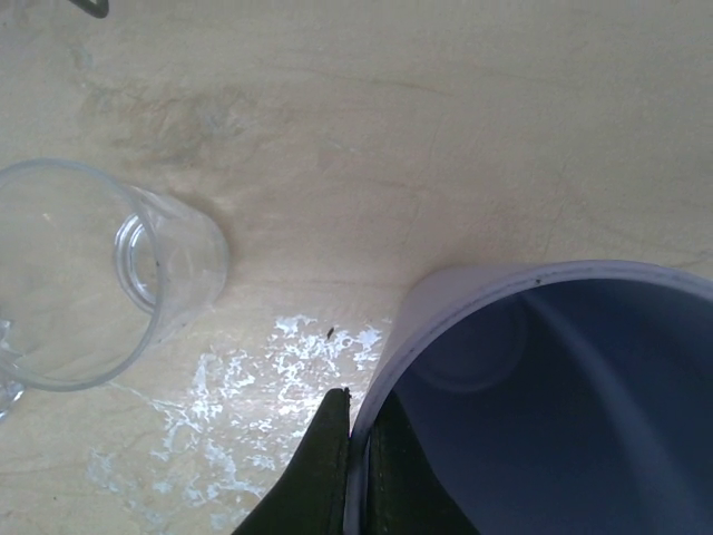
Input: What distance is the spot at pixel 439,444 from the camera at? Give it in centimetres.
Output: approx. 15.5 cm
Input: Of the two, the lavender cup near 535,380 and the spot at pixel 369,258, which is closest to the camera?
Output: the lavender cup near 535,380
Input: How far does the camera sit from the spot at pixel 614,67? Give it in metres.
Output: approx. 0.186 m
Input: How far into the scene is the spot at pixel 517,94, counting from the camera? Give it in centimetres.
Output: approx. 19.1 cm
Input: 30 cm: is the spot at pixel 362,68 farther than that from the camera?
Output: no
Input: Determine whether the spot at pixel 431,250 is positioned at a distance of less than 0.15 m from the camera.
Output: no
